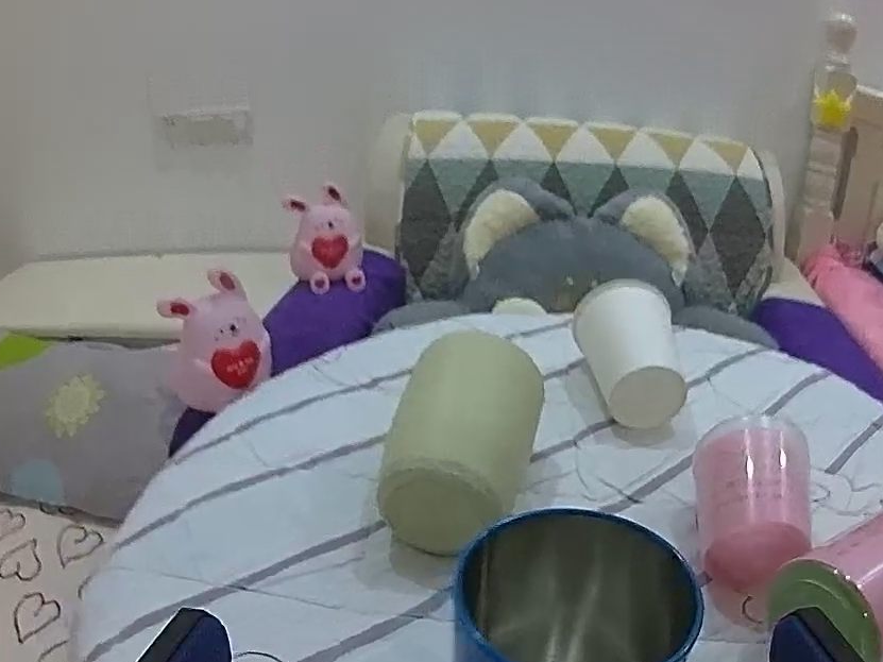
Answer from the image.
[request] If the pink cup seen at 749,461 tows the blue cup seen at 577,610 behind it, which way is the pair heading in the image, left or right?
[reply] right
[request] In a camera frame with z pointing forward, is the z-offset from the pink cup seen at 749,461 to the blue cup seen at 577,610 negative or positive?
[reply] negative
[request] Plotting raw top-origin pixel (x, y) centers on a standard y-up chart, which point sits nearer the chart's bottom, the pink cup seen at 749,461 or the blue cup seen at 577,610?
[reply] the pink cup
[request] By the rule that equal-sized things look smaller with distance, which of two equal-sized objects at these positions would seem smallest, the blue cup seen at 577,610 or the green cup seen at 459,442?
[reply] the green cup
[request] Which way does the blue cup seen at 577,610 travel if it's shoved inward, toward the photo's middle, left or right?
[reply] left
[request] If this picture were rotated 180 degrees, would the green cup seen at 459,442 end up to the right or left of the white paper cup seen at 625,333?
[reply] right
